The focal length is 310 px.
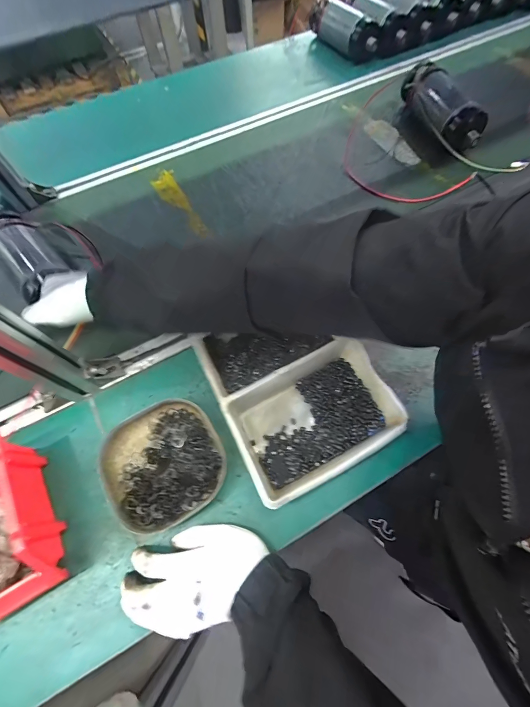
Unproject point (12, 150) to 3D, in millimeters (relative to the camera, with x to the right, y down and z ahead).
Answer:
(-622, -500, 755)

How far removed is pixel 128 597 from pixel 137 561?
0.109 feet

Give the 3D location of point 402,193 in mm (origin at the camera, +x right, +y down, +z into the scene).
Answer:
(279, -327, 623)

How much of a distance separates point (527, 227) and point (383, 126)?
62.3 cm

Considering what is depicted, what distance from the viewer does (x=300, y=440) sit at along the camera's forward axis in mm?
408

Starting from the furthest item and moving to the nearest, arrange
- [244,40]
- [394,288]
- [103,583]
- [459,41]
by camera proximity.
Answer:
[244,40] > [459,41] > [103,583] > [394,288]

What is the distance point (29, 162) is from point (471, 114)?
101.4 centimetres

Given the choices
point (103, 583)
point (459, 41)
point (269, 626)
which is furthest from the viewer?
point (459, 41)

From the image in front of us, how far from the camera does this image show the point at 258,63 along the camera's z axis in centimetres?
65.9

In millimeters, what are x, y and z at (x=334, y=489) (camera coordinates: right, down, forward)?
(89, 175, 396)

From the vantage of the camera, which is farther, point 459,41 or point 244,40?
point 244,40

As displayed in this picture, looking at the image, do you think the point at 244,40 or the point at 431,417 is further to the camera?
the point at 244,40

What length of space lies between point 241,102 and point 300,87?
0.15 meters

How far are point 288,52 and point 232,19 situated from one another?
1.80 metres

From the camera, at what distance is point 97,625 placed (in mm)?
344

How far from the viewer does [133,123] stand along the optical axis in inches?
32.55

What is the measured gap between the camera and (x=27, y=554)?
314mm

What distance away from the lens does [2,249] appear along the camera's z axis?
49.6 centimetres

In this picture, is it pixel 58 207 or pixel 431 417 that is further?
pixel 58 207

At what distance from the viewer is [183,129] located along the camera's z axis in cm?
85.1

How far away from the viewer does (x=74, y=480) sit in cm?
40.8

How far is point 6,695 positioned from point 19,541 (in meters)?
0.17

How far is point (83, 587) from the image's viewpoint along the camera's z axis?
0.36 metres
